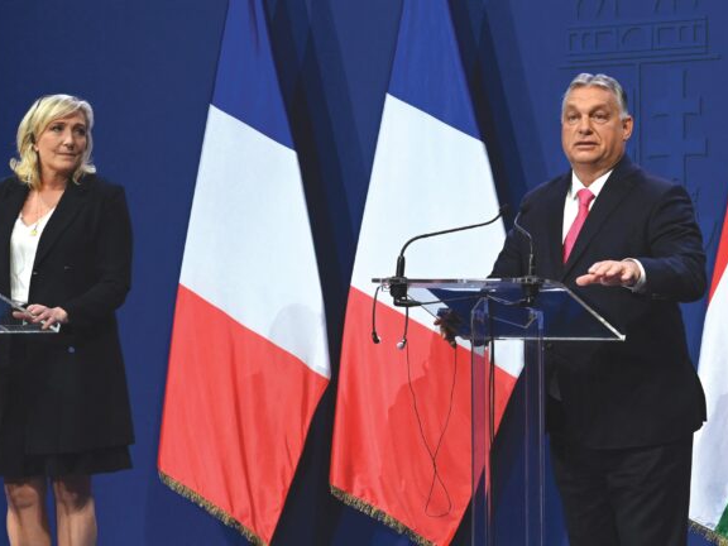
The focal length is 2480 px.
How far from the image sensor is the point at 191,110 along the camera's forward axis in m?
9.32

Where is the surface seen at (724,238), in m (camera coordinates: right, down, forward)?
(1.07, -0.10, 7.35)

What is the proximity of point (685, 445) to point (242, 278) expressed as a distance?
316 cm

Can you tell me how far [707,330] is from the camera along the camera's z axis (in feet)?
23.9

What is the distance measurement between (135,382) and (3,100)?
1316 mm

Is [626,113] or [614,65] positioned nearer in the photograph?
[626,113]

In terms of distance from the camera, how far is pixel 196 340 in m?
8.53

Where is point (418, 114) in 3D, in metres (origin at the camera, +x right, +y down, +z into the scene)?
(0.18, -0.52, 8.07)

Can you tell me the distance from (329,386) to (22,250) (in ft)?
6.17

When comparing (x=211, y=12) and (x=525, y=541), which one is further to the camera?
(x=211, y=12)

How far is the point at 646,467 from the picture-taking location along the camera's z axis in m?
5.43

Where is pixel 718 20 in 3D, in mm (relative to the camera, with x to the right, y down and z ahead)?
(1121, -797, 7847)

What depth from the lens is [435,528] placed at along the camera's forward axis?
7.95m

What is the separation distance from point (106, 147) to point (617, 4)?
2369 millimetres

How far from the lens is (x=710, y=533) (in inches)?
284

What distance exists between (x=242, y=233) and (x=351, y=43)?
0.90 m

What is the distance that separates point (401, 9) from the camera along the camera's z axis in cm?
874

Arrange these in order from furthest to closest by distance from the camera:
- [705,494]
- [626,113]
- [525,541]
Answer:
[705,494] > [626,113] > [525,541]

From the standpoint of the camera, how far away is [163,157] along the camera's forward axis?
9.39 metres

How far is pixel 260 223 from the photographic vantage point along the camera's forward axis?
27.6 feet

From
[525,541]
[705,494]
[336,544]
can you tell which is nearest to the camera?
[525,541]

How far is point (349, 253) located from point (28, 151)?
6.01 ft
